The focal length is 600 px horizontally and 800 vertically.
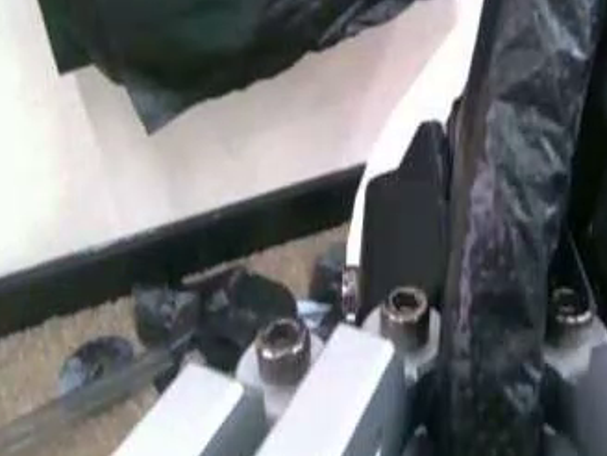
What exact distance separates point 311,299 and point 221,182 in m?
0.12

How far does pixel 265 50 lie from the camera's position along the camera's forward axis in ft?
1.29

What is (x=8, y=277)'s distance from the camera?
552 millimetres

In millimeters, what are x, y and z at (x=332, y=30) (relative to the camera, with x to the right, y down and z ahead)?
(21, -101, 404)

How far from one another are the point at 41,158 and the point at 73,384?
0.486 ft

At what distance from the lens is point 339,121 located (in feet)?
1.90

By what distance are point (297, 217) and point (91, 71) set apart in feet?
0.73

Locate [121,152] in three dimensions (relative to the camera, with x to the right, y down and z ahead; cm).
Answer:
(-14.7, -4.8, 52.2)

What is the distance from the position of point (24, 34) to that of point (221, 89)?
14.5 centimetres

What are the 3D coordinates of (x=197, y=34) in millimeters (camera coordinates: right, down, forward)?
(-64, -90, 378)

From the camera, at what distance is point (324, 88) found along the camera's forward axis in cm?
55.4

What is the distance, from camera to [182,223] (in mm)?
581

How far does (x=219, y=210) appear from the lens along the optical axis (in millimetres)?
588

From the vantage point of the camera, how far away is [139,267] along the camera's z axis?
0.58 m

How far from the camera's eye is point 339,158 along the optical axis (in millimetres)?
603

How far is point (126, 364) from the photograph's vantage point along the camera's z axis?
0.55m

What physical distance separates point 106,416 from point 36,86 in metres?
0.21
